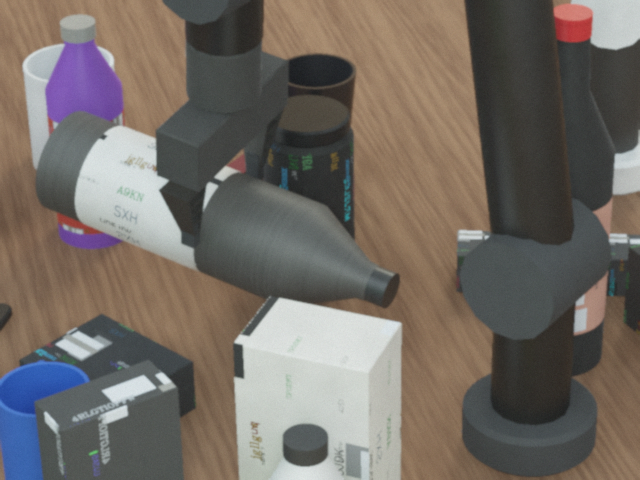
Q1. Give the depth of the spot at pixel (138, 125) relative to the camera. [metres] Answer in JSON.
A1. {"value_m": 1.96}

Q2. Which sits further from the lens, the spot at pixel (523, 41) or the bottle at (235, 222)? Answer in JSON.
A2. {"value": "bottle at (235, 222)"}

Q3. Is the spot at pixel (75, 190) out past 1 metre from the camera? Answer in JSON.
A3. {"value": true}

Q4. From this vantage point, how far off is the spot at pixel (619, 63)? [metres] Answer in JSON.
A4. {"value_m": 1.77}

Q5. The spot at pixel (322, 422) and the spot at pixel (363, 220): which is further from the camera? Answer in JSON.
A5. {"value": "spot at pixel (363, 220)"}

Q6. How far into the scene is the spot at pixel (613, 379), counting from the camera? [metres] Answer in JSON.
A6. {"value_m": 1.57}

